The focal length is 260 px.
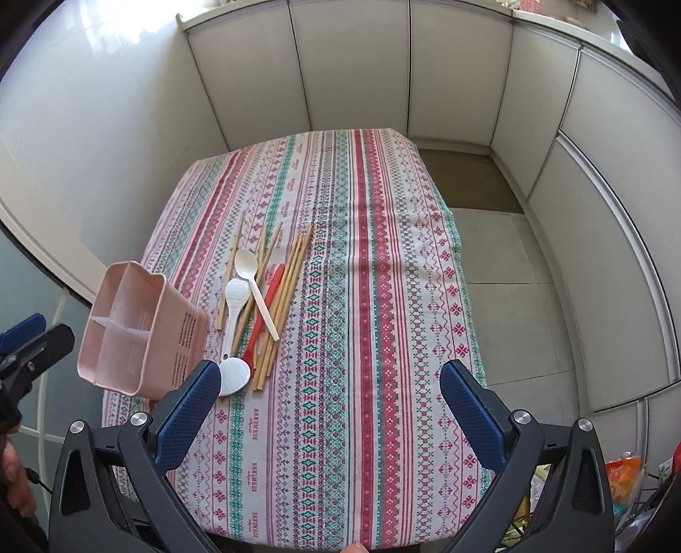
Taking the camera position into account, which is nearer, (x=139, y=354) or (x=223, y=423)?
(x=139, y=354)

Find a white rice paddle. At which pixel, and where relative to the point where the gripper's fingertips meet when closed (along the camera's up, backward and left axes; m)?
[232,377], offset (-0.077, -0.170, 0.127)

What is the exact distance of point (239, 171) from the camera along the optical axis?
53.4 cm

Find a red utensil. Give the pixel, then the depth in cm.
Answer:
[258, 325], 33.4 cm

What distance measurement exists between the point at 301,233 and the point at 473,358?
12.57 inches

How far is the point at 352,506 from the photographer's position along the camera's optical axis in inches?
8.62

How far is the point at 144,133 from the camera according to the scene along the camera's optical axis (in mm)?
506

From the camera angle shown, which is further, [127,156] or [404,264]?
[127,156]

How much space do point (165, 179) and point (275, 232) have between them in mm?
545

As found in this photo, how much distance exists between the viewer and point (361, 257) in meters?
0.368

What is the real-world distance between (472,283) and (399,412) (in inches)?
21.60

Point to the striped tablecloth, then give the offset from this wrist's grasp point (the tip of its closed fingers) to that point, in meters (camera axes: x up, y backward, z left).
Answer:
[383, 298], offset (0.022, -0.213, -0.066)

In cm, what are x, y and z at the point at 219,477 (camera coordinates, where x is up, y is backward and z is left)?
(-24.1, -24.3, 14.3)

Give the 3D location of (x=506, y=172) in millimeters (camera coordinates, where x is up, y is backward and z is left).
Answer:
(490, -848, -739)

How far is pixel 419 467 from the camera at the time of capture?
0.770 ft

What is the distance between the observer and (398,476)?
0.233 metres

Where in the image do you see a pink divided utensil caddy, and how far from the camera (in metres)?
(141, 332), 0.231 metres

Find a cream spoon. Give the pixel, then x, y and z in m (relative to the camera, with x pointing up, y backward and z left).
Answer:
(246, 263), at (0.036, -0.381, 0.131)

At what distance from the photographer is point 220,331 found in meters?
0.339

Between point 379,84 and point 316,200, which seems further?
point 379,84

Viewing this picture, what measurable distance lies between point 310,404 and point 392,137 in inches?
22.72

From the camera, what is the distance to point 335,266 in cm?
36.8
